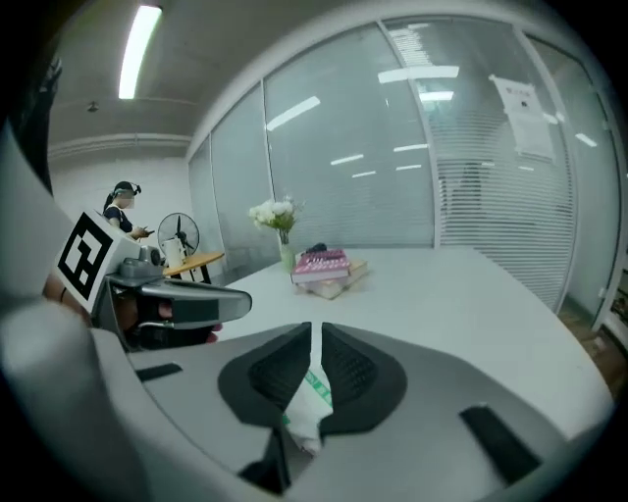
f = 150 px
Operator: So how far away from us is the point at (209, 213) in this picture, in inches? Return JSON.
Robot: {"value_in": 73.3}
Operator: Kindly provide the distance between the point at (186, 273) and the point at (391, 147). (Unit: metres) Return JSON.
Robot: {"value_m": 3.216}
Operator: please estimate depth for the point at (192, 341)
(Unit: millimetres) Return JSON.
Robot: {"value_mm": 114}
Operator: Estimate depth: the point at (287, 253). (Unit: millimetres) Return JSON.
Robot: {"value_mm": 590}
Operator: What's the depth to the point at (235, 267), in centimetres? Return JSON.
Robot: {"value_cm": 178.8}
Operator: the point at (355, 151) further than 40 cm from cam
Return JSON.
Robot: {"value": true}
